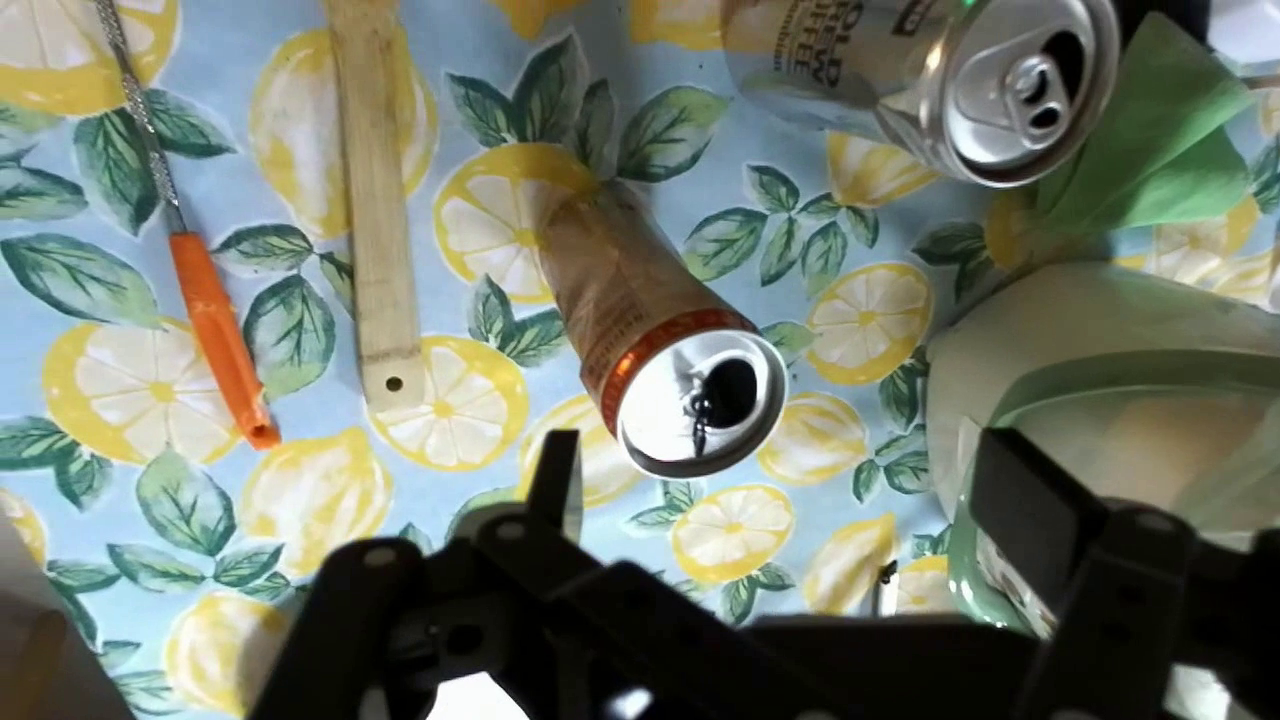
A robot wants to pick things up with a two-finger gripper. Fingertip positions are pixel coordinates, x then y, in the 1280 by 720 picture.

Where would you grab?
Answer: [[181, 356], [274, 337]]

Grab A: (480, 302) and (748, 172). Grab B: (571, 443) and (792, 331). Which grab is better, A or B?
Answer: B

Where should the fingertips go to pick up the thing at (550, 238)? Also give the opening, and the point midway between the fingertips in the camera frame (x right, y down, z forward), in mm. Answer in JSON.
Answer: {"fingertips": [[572, 426], [767, 293]], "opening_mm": 77, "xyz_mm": [8, -2, 240]}

